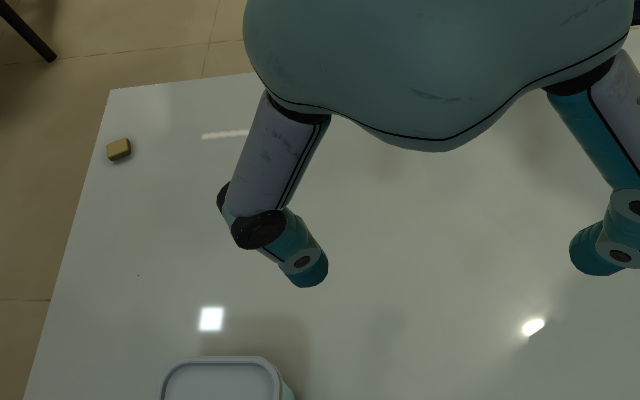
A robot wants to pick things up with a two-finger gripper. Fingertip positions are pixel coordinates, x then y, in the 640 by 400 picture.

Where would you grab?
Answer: [[119, 136], [122, 165]]

